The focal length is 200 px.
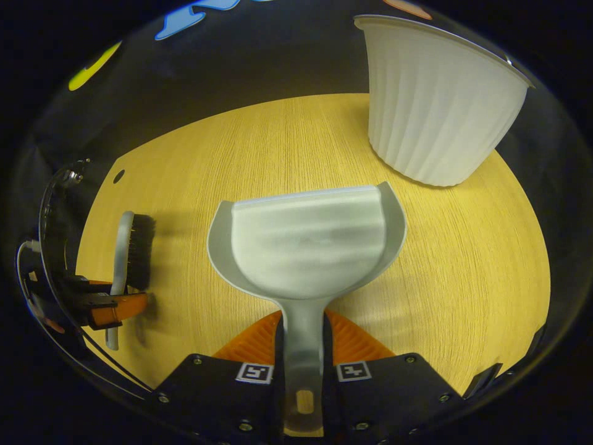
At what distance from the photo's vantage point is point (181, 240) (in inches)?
9.23

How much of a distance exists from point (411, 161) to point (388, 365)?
0.221 metres

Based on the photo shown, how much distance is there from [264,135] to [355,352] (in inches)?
13.83

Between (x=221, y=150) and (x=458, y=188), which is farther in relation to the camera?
(x=221, y=150)

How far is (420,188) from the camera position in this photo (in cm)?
22.9

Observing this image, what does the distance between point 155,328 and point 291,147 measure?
0.349 m

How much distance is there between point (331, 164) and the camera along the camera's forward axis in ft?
0.865

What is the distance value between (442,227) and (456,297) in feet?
0.313

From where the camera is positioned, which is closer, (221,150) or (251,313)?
(251,313)

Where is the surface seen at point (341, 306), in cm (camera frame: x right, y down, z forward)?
(4.3, 8.9, 17.4)

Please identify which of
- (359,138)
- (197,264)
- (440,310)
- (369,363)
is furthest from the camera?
(359,138)

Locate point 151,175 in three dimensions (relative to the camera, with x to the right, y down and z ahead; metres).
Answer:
(-0.285, -0.114, 0.319)

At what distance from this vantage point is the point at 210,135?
0.346 metres

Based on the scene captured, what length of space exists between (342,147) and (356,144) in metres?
0.023

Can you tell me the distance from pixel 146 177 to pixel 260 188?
269 mm

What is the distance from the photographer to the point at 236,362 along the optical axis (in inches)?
2.52

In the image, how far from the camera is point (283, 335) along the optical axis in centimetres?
10.0

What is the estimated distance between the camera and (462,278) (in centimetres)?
16.4

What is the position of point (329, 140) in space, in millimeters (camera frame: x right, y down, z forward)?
(51, -145, 290)

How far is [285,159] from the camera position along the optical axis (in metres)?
0.279

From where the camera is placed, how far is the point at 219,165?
0.293m

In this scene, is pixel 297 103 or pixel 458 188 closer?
pixel 458 188

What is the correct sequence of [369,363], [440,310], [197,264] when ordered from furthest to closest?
[197,264]
[440,310]
[369,363]
